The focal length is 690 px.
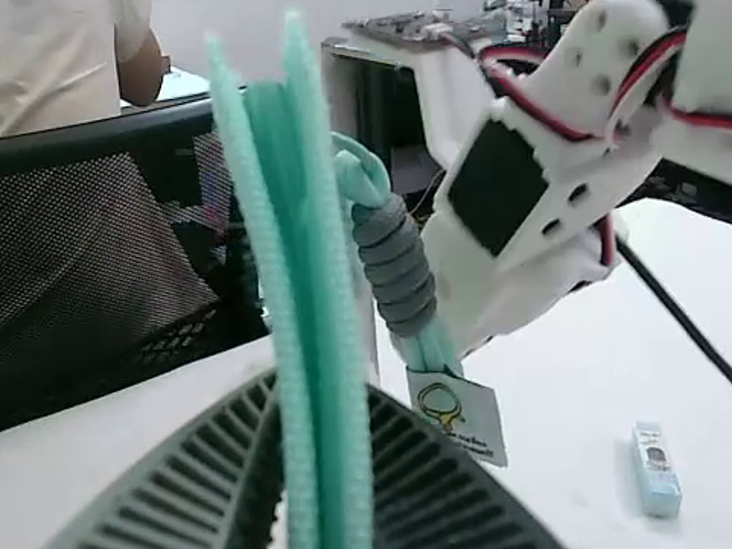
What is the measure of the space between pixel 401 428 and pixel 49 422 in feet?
1.405

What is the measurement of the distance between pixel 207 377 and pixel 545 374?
0.232 metres

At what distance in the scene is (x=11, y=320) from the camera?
0.590 metres

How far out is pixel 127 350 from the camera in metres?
0.675

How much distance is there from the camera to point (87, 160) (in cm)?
54.4

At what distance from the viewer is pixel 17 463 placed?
440 mm

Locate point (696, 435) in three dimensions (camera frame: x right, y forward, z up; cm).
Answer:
(17.7, 37.9, -8.6)

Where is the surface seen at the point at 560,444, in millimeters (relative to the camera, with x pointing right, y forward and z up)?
(107, 388, -94)

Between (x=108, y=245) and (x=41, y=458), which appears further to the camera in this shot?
(x=108, y=245)

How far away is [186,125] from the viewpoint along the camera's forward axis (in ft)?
1.922

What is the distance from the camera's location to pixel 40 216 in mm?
553

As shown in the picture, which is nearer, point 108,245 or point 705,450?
point 705,450

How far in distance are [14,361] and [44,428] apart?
0.179 meters

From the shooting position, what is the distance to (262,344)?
519mm

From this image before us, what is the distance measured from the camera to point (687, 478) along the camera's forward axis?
0.355 meters

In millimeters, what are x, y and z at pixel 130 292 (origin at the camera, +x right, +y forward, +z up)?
(-222, 642, -17)

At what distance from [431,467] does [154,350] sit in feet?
2.055

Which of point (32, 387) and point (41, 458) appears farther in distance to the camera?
point (32, 387)

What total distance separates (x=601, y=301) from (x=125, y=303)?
421 mm

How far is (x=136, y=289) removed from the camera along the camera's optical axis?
64.4 centimetres

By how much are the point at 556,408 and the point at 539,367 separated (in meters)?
0.040
